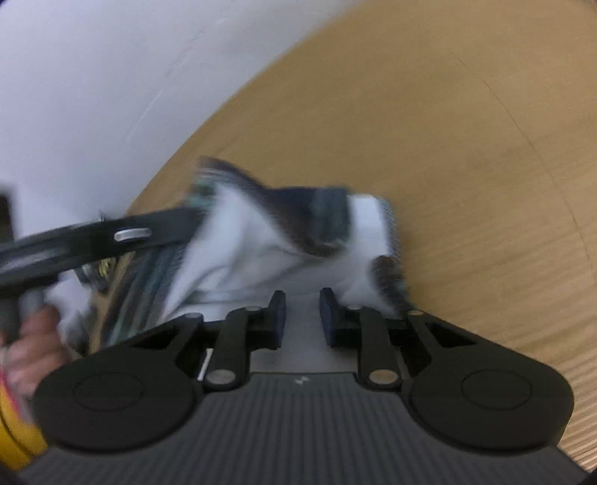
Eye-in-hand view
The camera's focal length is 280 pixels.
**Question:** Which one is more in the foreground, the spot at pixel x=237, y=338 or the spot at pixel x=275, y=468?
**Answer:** spot at pixel x=275, y=468

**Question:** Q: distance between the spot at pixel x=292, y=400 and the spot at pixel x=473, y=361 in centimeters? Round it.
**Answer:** 5

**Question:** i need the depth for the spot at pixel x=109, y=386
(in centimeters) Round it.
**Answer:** 5

